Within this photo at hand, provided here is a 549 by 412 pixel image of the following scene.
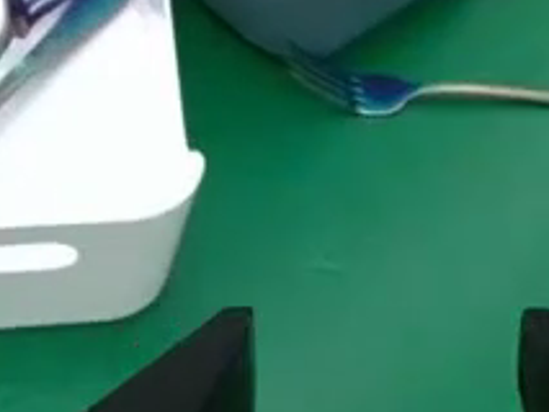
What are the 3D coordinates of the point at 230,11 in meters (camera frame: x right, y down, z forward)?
(-0.020, -0.090, 0.389)

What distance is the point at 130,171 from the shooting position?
1.120ft

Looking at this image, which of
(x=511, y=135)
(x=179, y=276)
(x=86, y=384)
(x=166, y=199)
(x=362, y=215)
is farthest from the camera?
(x=511, y=135)

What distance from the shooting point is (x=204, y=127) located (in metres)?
0.375

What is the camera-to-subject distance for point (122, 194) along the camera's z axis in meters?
0.335

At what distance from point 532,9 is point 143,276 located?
0.290 m

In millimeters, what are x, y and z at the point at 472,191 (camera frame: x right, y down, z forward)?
(92, -7, 381)

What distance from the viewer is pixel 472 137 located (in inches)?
15.73

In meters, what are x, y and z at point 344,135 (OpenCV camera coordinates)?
(0.033, -0.033, 0.387)

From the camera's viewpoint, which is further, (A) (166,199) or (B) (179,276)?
(B) (179,276)

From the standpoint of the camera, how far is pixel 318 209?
1.185ft

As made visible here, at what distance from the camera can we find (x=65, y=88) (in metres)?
0.357

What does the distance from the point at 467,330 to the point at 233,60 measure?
0.549 feet

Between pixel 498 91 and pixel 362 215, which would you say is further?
pixel 498 91

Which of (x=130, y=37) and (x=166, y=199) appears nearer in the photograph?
(x=166, y=199)

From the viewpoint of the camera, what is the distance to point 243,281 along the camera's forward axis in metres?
0.336

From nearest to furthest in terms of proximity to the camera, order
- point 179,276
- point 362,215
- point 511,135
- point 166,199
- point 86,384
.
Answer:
point 166,199 < point 86,384 < point 179,276 < point 362,215 < point 511,135

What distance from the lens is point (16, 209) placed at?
32.5 cm

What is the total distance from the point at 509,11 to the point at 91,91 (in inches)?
9.32

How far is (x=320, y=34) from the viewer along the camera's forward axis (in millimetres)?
382

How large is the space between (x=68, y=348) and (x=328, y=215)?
4.78 inches

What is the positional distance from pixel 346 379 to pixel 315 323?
0.026 metres

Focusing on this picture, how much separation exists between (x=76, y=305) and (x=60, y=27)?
13.4 cm
